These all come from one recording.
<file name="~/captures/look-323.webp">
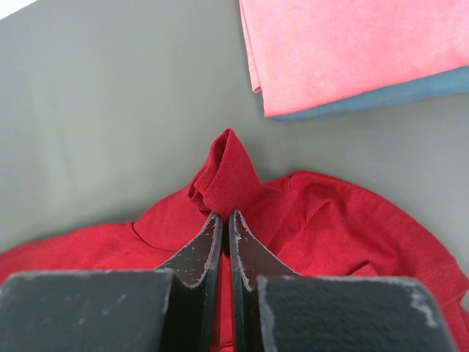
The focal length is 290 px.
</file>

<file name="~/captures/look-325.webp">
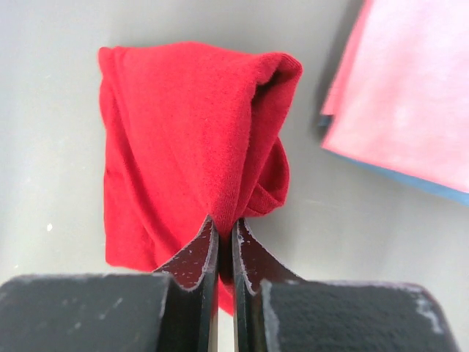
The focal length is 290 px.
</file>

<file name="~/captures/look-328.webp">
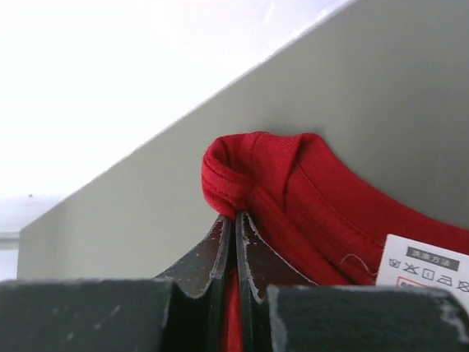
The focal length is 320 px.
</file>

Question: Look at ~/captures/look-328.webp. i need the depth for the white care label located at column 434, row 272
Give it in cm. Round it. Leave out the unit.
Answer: 9

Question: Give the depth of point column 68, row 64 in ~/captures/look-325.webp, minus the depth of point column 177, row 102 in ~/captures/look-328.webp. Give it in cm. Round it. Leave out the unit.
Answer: 11

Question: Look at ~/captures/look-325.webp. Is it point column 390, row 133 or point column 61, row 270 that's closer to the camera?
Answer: point column 390, row 133

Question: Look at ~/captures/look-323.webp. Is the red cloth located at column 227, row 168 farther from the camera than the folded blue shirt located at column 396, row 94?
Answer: Nope.

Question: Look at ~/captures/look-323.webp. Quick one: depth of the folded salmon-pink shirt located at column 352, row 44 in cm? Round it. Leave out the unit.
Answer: 21

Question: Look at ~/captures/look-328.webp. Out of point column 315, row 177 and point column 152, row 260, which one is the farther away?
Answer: point column 152, row 260

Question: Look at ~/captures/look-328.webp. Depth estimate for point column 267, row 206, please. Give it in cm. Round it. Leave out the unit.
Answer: 14

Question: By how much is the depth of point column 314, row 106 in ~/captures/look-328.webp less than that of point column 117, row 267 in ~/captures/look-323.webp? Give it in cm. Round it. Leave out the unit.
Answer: 17

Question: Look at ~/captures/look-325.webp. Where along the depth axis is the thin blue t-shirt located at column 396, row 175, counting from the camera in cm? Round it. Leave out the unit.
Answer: 24

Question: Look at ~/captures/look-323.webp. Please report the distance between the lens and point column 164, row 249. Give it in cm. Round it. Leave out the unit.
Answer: 28

